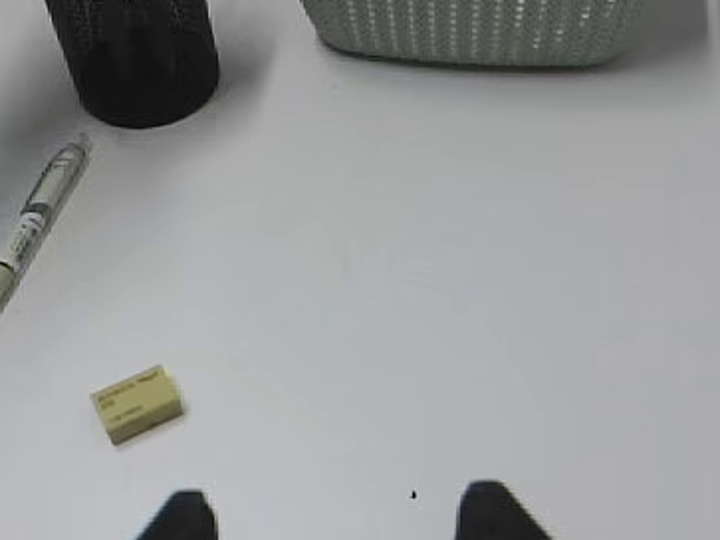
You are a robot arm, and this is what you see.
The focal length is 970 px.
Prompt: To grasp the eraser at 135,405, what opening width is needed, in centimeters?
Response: Something like 2.3 cm.

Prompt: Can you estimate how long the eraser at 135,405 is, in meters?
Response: 0.033 m, roughly.

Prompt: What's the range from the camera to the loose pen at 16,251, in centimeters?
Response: The camera is 43.9 cm from the loose pen at 16,251.

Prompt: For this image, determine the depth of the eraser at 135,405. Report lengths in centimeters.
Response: Roughly 38.3 cm.

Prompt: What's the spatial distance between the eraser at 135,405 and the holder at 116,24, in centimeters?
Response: Straight line: 18.7 cm.

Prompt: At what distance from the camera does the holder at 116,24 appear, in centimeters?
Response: Looks like 45.1 cm.

